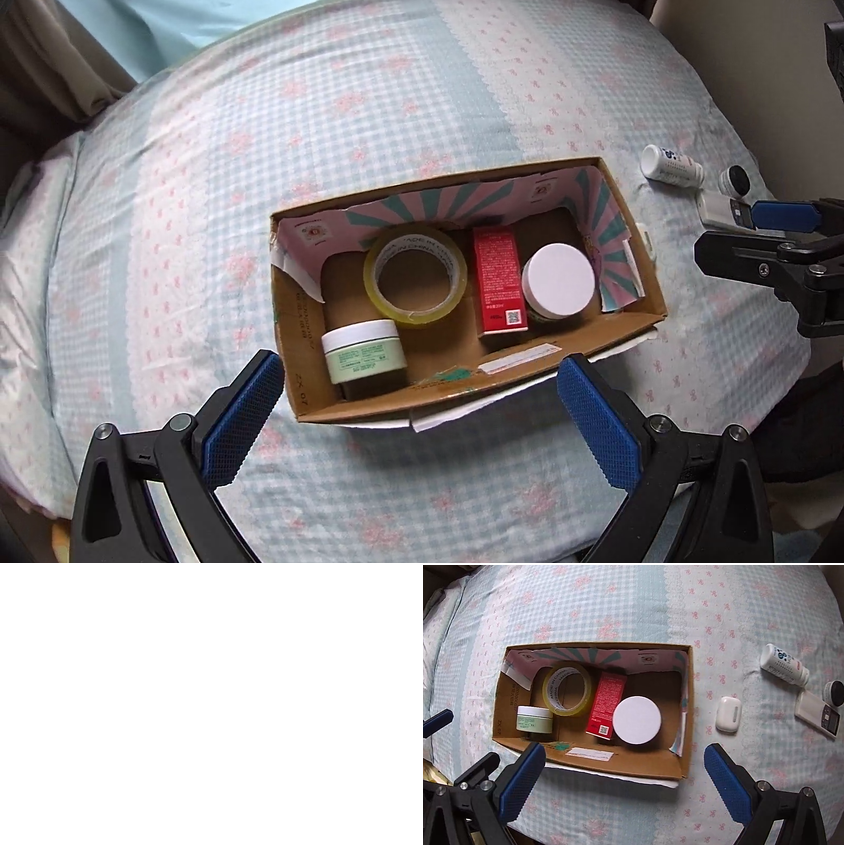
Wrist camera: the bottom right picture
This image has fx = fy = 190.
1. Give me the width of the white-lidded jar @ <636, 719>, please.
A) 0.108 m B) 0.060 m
B) 0.060 m
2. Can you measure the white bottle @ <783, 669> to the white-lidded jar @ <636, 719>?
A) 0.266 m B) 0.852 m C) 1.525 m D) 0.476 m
A) 0.266 m
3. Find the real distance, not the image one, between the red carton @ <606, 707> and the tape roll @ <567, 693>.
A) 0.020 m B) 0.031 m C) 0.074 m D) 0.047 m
C) 0.074 m
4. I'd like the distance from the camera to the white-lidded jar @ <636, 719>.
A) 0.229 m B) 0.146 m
A) 0.229 m
